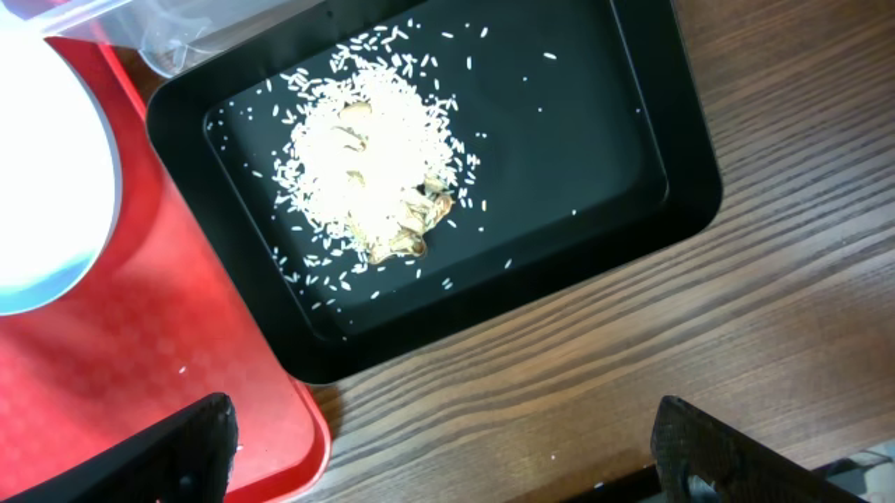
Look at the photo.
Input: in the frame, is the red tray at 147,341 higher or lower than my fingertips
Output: Higher.
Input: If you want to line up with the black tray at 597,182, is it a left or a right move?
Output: Right.
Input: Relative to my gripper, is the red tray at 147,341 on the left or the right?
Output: Left.
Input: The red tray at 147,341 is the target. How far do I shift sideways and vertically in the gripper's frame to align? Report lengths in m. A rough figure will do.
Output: 0.20 m left and 0.11 m down.
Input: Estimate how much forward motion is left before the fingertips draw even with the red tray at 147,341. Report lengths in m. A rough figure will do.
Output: 0.18 m.
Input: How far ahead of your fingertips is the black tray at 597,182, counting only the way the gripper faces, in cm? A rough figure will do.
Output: 20 cm.
